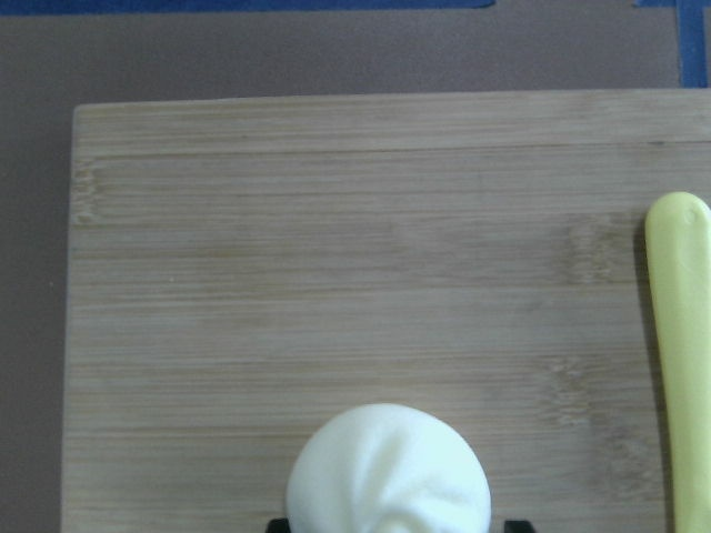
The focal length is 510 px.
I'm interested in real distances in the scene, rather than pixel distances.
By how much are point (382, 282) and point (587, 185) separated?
0.074 meters

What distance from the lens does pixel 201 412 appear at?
0.162 m

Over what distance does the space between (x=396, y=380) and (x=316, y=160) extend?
76mm

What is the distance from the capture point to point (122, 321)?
164 mm

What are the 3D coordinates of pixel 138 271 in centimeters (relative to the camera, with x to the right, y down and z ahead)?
(-7.1, 0.2, 16.6)

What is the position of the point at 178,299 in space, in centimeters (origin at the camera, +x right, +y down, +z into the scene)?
(-5.7, 1.1, 16.5)

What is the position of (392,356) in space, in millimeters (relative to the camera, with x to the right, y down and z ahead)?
(11, 29, 163)

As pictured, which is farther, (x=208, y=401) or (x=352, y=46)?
(x=352, y=46)

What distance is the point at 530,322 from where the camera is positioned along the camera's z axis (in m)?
0.163

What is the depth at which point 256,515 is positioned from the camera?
0.521 ft

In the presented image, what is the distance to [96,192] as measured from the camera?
168 mm

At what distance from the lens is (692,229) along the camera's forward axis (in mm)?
156

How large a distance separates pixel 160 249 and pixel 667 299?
15.9 cm

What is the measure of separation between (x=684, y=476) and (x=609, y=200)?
0.087 m

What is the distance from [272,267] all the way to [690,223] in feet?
0.427

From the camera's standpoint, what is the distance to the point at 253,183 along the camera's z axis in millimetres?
168

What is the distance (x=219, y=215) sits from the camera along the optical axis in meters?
0.167

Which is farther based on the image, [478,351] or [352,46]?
[352,46]

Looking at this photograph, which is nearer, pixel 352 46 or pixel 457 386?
pixel 457 386

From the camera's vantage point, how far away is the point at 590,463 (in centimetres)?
15.9

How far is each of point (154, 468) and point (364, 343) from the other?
0.250ft
